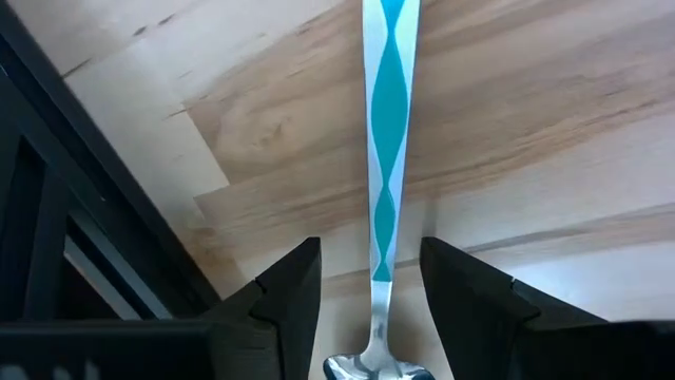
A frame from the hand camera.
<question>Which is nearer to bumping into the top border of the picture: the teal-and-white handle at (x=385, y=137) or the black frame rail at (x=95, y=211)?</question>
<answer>the teal-and-white handle</answer>
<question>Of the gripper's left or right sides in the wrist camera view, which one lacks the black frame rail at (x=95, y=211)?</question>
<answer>right</answer>
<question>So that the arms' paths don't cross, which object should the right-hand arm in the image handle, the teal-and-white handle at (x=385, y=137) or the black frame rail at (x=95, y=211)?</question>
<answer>the teal-and-white handle</answer>
